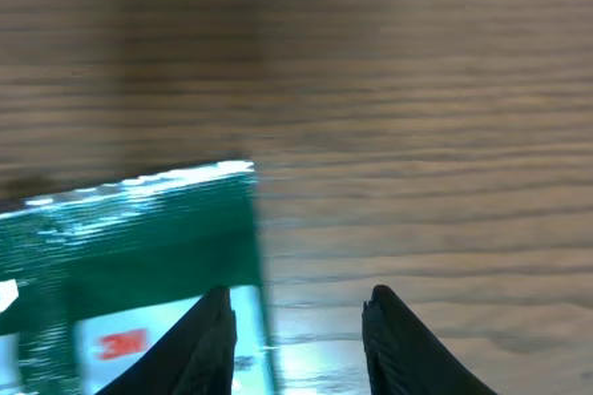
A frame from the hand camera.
How much more forward travel do the fingers need to be level with the mint-green packet? around 3.7 centimetres
What's the horizontal offset of the mint-green packet from the tool tip in this view? 9.4 centimetres to the left
